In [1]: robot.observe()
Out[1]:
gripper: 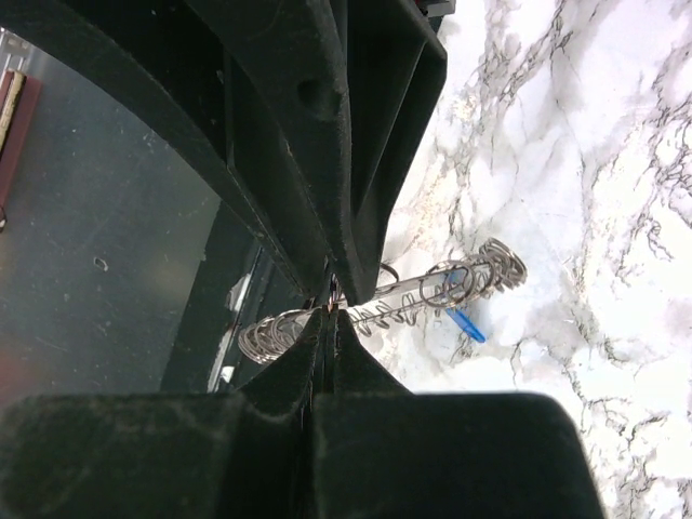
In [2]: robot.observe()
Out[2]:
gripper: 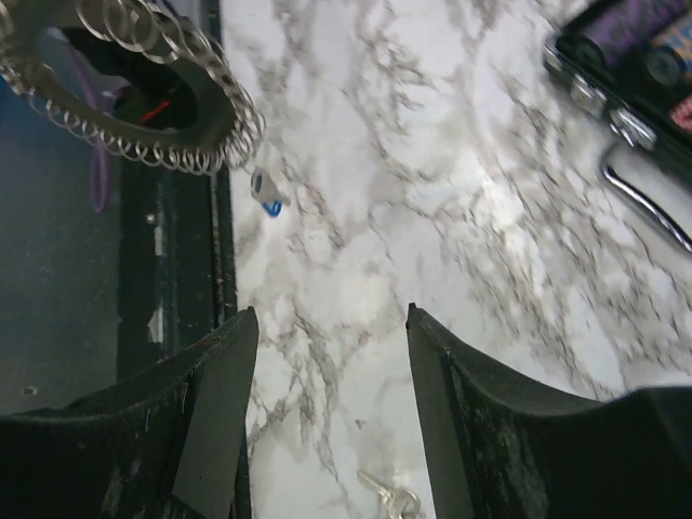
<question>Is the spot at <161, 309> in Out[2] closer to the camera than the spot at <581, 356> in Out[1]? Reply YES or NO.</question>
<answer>NO.</answer>
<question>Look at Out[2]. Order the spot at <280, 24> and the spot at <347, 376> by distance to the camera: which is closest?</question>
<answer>The spot at <347, 376>.</answer>
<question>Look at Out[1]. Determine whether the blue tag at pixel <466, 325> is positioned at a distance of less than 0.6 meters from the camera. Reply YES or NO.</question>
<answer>YES.</answer>
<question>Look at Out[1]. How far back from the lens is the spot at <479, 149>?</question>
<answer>About 0.340 meters.</answer>
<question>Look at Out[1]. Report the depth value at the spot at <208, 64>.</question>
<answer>About 0.091 meters.</answer>
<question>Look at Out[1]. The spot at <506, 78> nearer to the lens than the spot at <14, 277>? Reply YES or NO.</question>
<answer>YES.</answer>
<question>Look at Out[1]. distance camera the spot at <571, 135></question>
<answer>About 0.315 meters.</answer>
